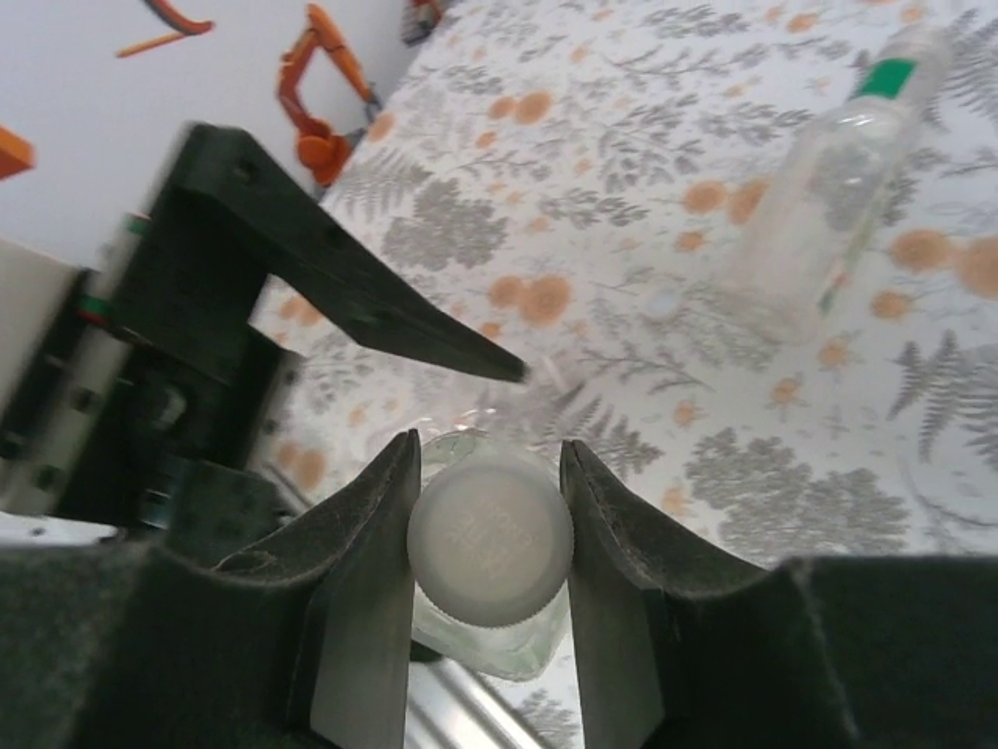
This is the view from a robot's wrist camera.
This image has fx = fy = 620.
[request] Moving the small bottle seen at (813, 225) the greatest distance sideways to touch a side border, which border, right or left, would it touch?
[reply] left
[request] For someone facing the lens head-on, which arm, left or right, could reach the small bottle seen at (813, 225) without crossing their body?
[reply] left
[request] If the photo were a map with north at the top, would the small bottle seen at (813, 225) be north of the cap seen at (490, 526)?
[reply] yes
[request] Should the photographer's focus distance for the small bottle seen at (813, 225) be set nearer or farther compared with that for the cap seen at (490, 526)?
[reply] farther
